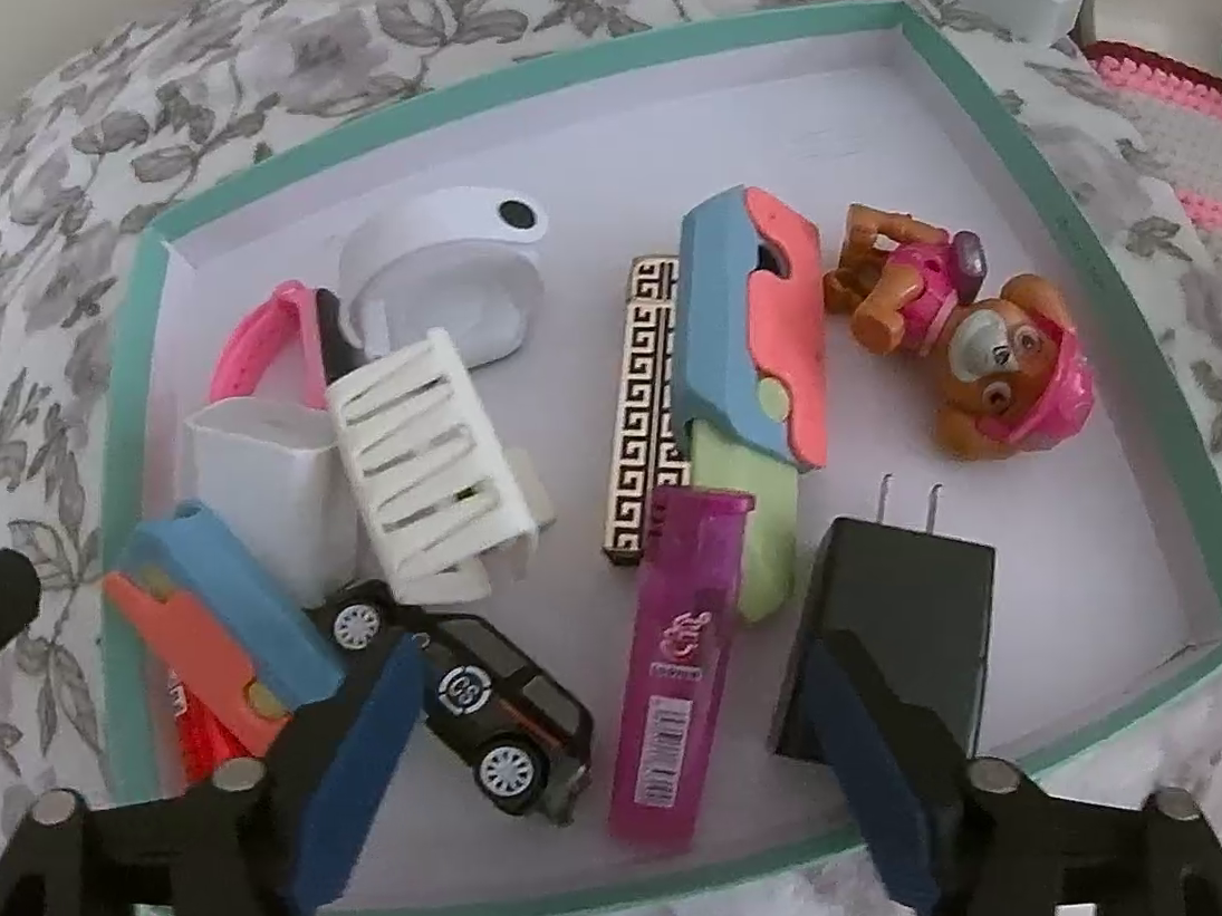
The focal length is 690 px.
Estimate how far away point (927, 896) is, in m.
0.061
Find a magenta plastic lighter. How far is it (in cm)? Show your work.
Pixel: (680, 623)
Edge pixels: (630, 658), (724, 674)
Span in the image = sqrt((724 - 630)^2 + (674 - 658)^2) = 95 px
Real span ≈ 1.9 cm
Distance = focal length * real span / span in the image = 690 * 1.9 / 95 = 13.8 cm
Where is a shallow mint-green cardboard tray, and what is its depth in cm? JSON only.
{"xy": [1100, 285], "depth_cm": 15.1}
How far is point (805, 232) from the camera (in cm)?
16.7
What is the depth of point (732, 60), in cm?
20.8
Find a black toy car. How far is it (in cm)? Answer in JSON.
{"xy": [499, 713], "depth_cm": 12.9}
